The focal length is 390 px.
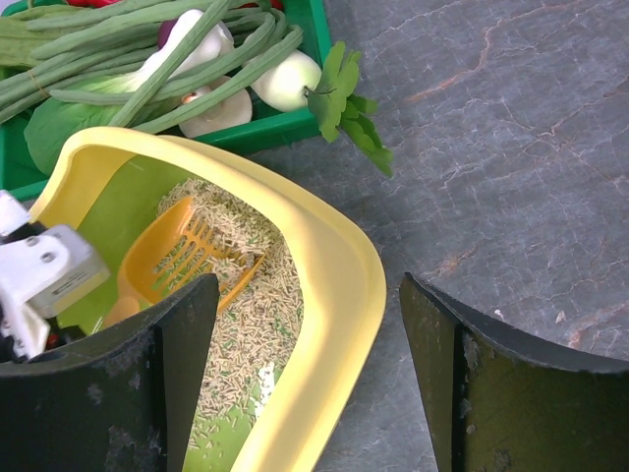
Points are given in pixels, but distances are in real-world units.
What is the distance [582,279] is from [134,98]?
40.4cm

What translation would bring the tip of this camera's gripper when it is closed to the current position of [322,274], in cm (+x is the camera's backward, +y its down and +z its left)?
(-7.7, 0.4, -0.8)

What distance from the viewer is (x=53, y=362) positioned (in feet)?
0.228

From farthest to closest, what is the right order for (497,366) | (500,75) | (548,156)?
(500,75), (548,156), (497,366)

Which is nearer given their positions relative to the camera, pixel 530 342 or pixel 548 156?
pixel 530 342

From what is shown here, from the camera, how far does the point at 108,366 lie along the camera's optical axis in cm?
7.0

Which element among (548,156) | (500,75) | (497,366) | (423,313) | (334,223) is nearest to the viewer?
(497,366)

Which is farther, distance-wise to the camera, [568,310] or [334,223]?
[568,310]

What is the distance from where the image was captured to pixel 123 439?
0.246 ft

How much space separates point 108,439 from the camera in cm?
6.9

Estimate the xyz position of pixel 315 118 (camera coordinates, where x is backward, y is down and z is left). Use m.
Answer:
(-0.329, -0.101, -0.003)

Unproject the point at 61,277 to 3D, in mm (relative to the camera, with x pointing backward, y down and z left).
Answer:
(-208, 22, 137)

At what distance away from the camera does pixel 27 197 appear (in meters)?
0.389

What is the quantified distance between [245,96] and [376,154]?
16.1 centimetres

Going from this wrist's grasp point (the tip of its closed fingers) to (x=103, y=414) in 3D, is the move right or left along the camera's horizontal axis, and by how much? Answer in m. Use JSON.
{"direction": "left", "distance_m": 0.035}

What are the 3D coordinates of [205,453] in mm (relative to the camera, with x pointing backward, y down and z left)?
(-352, 201, 99)

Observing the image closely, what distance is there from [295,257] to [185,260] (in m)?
0.196

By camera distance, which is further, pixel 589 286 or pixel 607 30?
pixel 607 30

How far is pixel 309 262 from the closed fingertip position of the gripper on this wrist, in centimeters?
7.2

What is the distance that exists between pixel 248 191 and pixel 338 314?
9.4 cm

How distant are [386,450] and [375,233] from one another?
18.9cm

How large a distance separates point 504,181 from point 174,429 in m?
0.339

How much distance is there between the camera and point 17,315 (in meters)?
0.204

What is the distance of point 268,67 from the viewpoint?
0.324 metres

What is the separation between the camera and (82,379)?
0.061 m

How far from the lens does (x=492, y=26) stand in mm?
380

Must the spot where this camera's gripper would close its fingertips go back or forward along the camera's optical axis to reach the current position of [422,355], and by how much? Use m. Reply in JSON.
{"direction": "back", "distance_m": 0.025}
